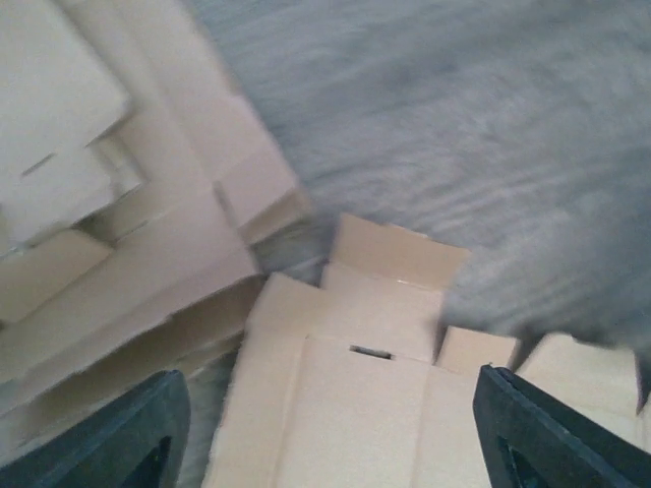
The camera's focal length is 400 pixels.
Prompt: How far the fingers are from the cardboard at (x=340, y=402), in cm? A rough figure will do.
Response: 20 cm.

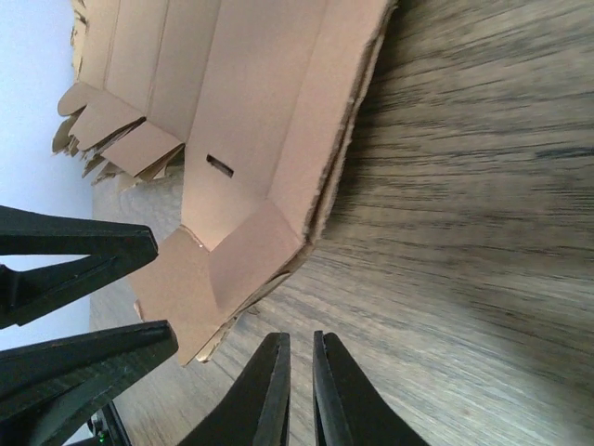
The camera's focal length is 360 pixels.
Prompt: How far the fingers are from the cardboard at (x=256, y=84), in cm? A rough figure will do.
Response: 13 cm.

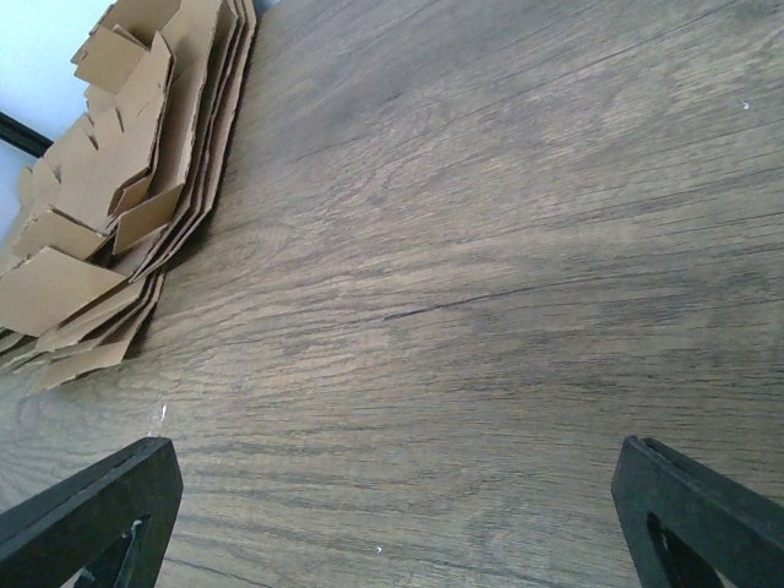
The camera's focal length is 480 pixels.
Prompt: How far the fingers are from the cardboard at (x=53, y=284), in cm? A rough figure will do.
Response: 40 cm.

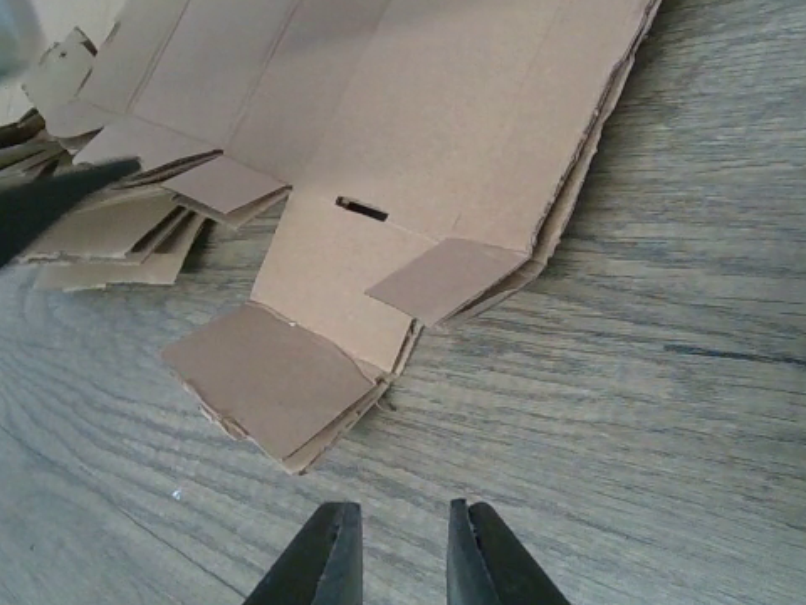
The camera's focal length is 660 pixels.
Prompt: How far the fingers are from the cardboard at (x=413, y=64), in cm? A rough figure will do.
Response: 22 cm.

